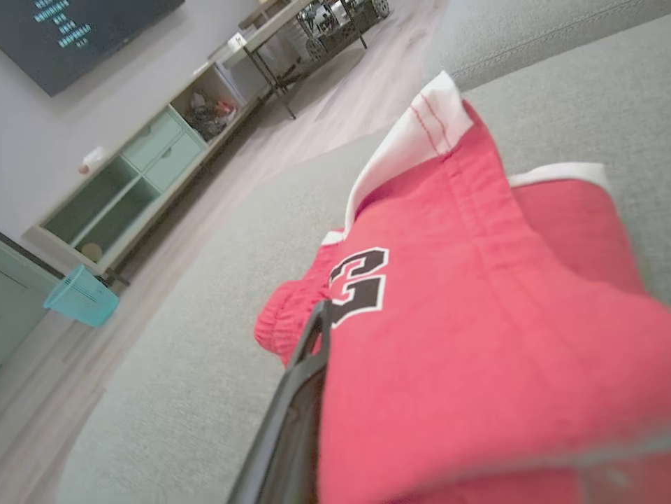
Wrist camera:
Tell me the distance from the camera to the surface at (124, 131).
(A) 6.7 feet
(B) 3.0 feet
A
Would you say the surface at (94, 134) sits under 10 feet away from the camera?
(A) No
(B) Yes
B
What's the distance from my viewpoint to the surface at (61, 117)?
(A) 3.9 feet
(B) 2.4 feet
(C) 6.2 feet
C
